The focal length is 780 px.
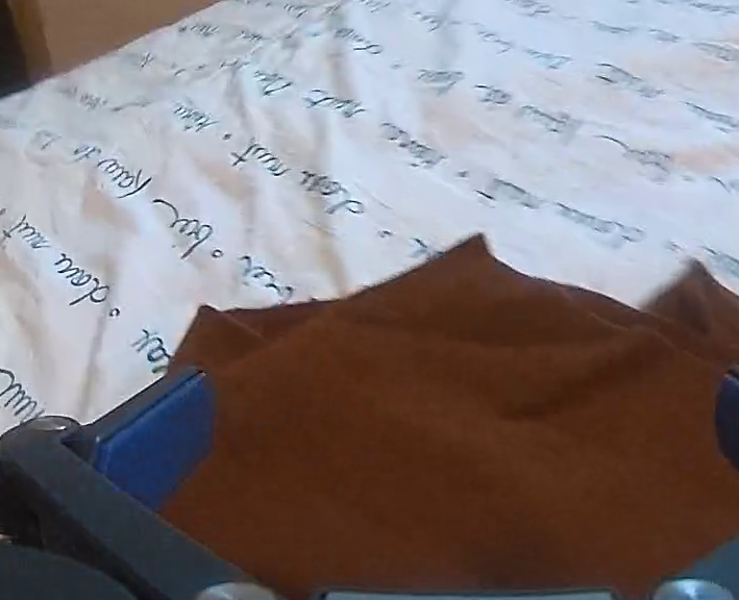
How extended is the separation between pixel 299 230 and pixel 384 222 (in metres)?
0.045

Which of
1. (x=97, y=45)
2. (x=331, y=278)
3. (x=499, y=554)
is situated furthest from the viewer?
(x=97, y=45)

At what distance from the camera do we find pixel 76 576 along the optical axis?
0.063 meters

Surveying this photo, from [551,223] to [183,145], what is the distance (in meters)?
0.224

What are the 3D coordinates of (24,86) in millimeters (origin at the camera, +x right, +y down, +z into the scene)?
(-466, -265, 936)

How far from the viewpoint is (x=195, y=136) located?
0.466m

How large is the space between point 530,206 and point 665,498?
192 millimetres

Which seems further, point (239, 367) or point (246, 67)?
point (246, 67)

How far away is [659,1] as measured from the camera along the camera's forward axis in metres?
0.555

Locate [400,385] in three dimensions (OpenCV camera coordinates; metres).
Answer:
(0.012, 0.036, 0.321)

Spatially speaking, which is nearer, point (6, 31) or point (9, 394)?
point (9, 394)

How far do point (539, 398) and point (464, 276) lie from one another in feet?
0.243

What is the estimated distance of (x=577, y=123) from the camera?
0.458 meters

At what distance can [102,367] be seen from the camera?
34.4 cm

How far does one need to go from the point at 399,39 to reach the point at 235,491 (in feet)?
1.191

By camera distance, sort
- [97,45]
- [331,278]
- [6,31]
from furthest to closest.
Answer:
[97,45] > [6,31] > [331,278]

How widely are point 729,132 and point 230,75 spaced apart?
1.111 feet

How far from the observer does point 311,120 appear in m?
0.467

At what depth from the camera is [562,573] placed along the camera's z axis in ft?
0.846

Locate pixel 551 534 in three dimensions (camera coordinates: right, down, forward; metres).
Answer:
(0.064, 0.087, 0.270)

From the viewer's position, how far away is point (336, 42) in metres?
0.539

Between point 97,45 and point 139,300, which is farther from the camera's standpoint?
point 97,45

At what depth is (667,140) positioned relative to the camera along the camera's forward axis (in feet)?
1.440
